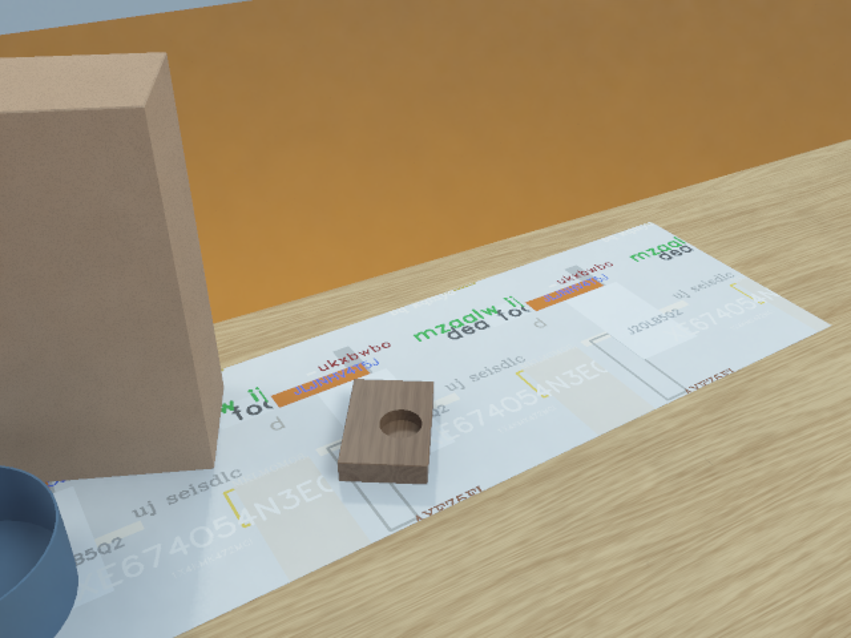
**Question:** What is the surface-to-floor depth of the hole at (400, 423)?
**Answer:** 1.0 centimeters

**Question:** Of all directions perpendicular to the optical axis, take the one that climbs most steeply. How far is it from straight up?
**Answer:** 35 deg

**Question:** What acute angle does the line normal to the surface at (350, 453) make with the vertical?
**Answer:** 0 deg

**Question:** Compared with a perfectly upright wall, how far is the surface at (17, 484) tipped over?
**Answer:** 0 deg

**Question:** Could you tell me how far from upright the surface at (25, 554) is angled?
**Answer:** 90 deg

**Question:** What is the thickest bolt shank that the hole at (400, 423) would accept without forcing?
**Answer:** 2.9 centimeters

